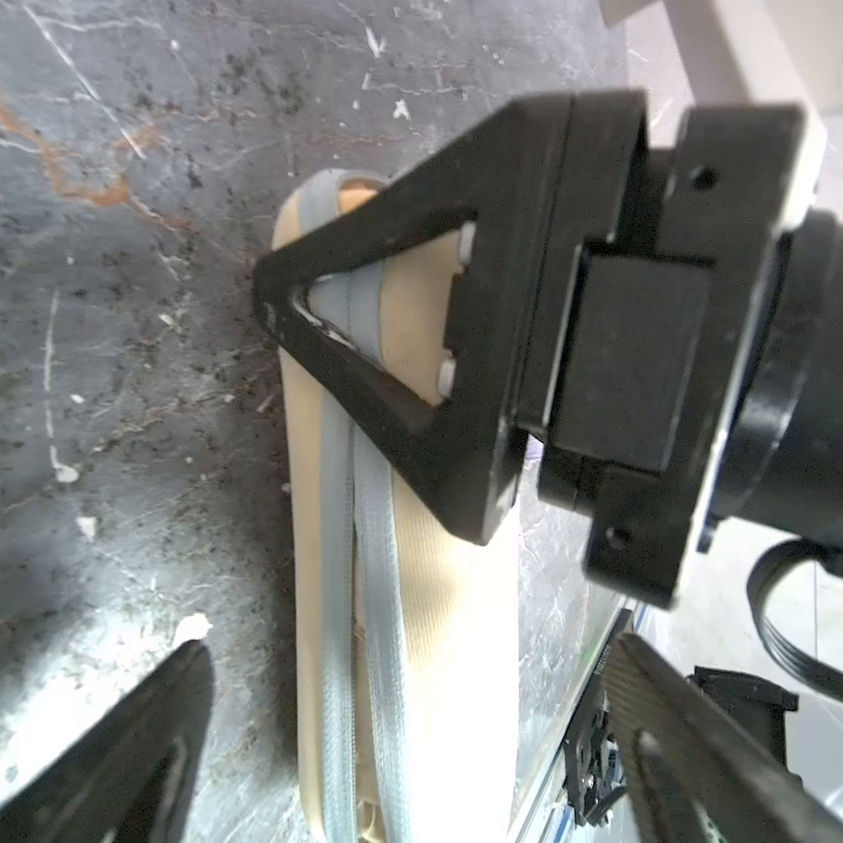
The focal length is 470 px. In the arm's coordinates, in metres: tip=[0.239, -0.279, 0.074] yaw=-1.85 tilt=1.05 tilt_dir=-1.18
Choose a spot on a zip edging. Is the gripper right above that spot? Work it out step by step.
Zip edging: pixel (371, 510)
Spot straight below the gripper: (227, 610)
Error right in the image ≈ 0.008 m
Error up in the image ≈ 0.028 m
Image right, in the arm's axes = (cos(yaw), sin(yaw)) = (cos(-1.85), sin(-1.85)) = (-0.276, -0.961)
Image up, in the arm's axes = (-sin(yaw), cos(yaw)) = (0.961, -0.276)
Move = error right * image right + error up * image up = 0.008 * (-0.276, -0.961) + 0.028 * (0.961, -0.276) = (0.025, -0.015) m
Target = tip + move = (0.239, -0.279) + (0.025, -0.015) = (0.264, -0.294) m
Length of the move = sqrt(0.025^2 + (-0.015)^2) = 0.029 m
Lined up (within 0.02 m)? 0.029 >= 0.02, so no
